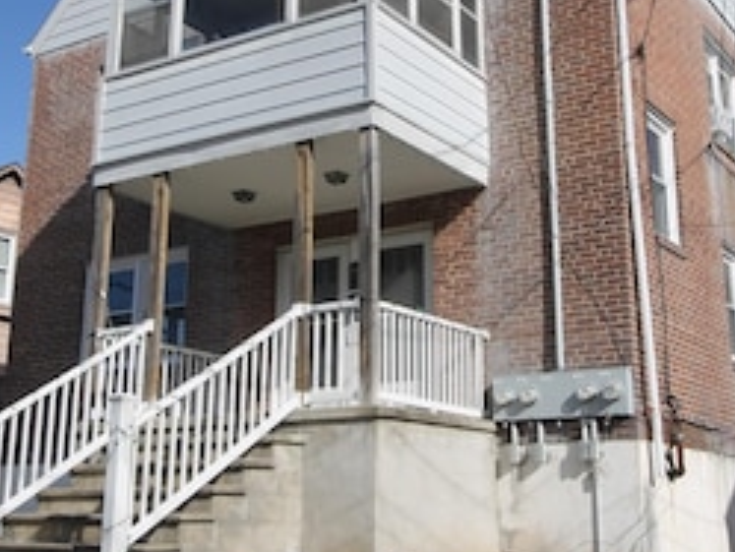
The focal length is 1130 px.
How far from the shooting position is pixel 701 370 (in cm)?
1242

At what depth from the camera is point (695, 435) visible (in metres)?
11.9

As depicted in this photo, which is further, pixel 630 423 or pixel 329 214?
pixel 329 214

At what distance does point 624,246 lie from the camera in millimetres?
11447

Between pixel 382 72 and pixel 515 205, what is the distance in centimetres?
232

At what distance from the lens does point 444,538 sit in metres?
10.4

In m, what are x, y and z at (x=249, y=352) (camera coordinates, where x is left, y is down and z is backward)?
(1.05, 0.67, -10.06)

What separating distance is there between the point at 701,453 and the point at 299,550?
4675mm

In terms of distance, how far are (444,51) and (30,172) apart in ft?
26.4

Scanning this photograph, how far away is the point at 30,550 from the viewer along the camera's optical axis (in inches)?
355

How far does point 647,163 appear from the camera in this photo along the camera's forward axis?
1217 cm

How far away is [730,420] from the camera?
13.0m

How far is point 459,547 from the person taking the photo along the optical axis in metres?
10.6

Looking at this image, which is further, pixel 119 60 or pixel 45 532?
pixel 119 60

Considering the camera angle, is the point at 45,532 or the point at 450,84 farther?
the point at 450,84

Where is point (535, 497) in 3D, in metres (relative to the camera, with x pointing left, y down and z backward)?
(-1.67, 2.18, -11.27)

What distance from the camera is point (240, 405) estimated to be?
9.86m

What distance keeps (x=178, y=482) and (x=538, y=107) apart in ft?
19.6

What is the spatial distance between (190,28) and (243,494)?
6508mm

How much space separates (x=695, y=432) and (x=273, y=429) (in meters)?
4.67

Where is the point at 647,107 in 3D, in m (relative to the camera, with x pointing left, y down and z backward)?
(-3.10, -1.87, -12.37)
